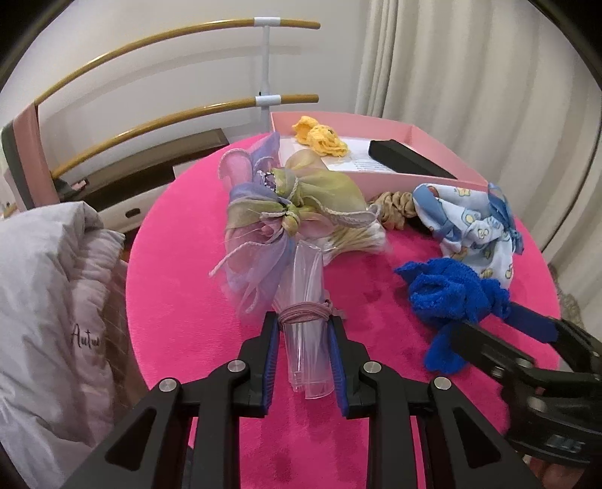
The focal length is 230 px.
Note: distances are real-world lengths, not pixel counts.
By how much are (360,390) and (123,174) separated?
4.583 feet

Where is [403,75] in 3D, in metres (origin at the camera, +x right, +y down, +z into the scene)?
(0.579, -1.065, 0.949)

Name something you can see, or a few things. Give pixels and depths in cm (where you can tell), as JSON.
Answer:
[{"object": "organza flower bouquet", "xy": [275, 202]}, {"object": "pink table", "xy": [188, 301], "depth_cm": 18.5}, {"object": "railing", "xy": [155, 125], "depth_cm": 86.2}, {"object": "tan scrunchie", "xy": [395, 210], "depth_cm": 24.7}, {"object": "grey pillow", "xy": [49, 301]}]

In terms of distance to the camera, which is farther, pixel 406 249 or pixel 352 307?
pixel 406 249

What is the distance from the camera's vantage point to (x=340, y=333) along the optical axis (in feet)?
0.333

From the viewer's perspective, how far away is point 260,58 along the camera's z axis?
1.015m

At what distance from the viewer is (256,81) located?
112.7cm

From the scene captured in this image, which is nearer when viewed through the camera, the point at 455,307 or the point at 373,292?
the point at 455,307

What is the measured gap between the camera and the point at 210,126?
1.253 meters

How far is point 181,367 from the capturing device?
14.5 centimetres

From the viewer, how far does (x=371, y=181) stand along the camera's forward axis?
0.786 ft

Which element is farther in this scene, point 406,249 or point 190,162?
point 190,162

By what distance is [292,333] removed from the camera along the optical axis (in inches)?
4.48

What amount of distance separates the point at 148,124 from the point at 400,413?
4.370 ft

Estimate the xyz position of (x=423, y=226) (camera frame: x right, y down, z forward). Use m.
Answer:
(0.153, -0.044, 0.269)

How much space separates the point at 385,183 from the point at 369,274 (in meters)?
0.107

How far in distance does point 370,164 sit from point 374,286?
26.9 centimetres

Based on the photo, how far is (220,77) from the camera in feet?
3.348
